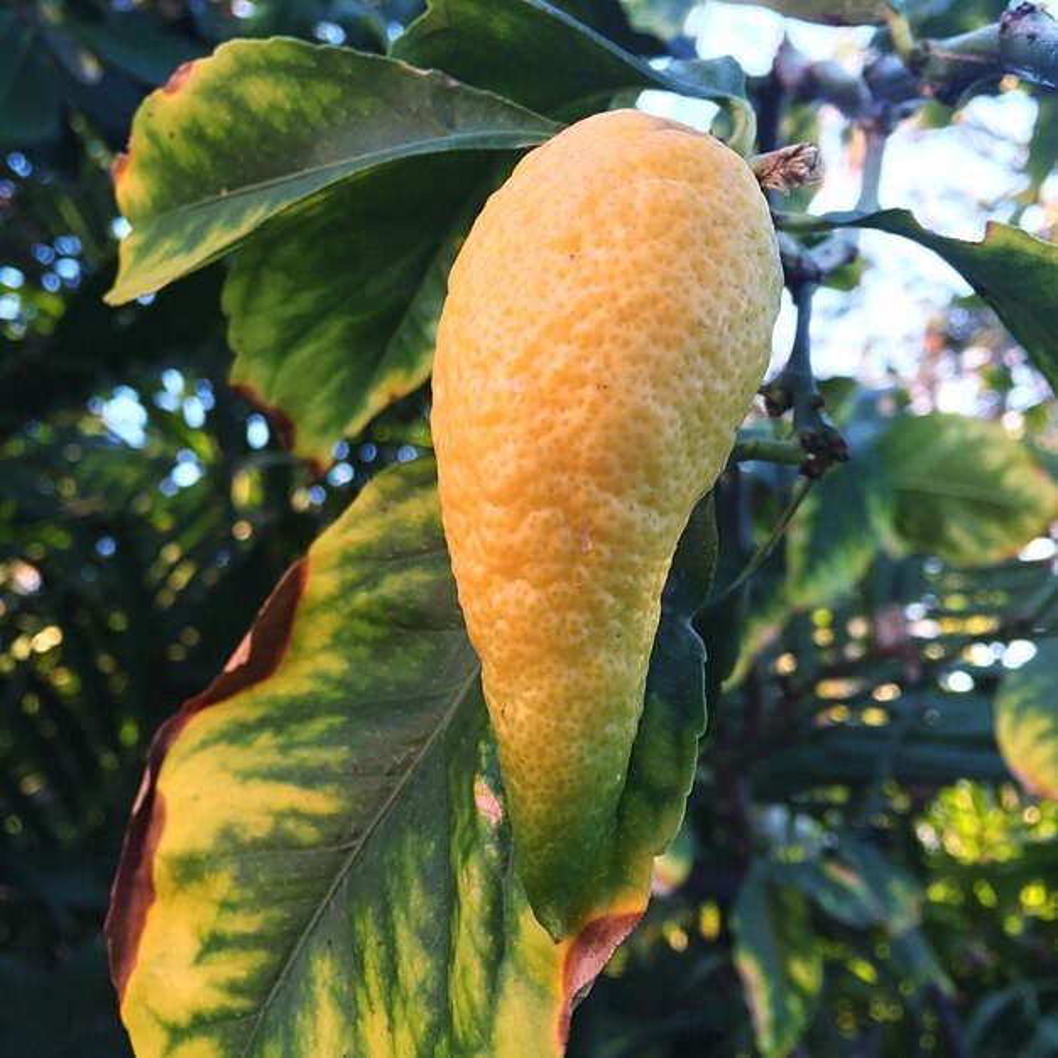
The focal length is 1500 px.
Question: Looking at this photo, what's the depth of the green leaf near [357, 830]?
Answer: 23 cm

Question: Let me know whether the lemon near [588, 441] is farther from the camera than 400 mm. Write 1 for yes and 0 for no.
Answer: 0

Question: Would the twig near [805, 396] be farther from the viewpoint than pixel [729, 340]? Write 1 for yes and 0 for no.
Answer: 1

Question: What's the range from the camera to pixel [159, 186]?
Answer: 25 cm

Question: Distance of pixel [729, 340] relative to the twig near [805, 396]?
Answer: 6 cm

